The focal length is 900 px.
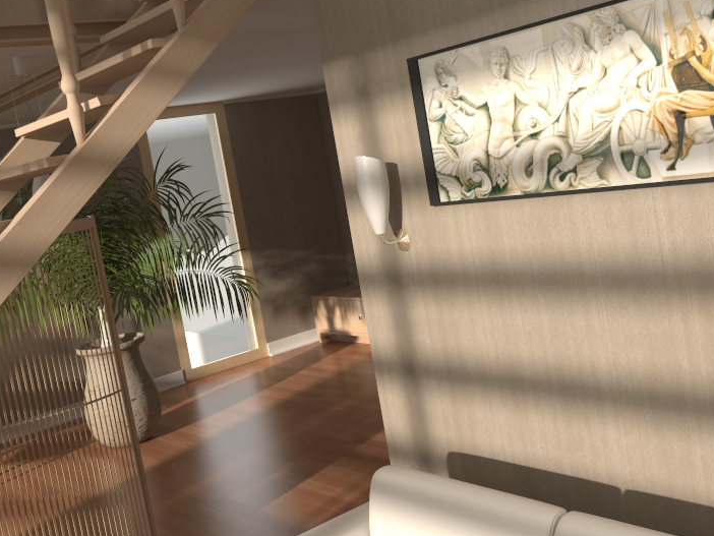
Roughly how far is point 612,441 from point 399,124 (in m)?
1.23

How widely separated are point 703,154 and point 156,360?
20.6 ft

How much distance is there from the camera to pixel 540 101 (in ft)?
8.32

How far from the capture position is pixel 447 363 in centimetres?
311

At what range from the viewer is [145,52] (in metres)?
3.04

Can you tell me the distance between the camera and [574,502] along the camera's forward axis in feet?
9.14

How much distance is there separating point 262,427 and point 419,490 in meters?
3.63

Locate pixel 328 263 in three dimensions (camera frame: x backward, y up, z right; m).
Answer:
(-8.93, 0.04, -0.29)

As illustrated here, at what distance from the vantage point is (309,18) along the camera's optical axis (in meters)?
4.34

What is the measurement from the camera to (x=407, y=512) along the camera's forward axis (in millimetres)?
2686

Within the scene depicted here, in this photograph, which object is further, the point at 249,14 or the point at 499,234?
the point at 249,14

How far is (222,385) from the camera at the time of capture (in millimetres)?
7612

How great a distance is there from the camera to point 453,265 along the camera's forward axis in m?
2.98

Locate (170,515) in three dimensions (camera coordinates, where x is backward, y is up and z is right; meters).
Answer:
(-4.85, -1.31, -0.99)

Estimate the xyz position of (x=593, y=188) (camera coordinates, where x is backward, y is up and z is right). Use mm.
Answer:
(-2452, 217, 646)

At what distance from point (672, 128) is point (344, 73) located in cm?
133

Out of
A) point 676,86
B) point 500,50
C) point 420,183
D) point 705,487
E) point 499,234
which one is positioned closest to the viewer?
point 676,86

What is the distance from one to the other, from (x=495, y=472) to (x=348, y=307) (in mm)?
5229

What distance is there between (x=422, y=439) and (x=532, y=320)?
30.5 inches

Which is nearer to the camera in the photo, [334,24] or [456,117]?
[456,117]

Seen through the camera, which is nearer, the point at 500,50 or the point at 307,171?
the point at 500,50

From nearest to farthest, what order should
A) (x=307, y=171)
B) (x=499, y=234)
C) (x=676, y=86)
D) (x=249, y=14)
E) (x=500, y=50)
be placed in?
(x=676, y=86) → (x=500, y=50) → (x=499, y=234) → (x=249, y=14) → (x=307, y=171)

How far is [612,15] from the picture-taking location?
7.54ft
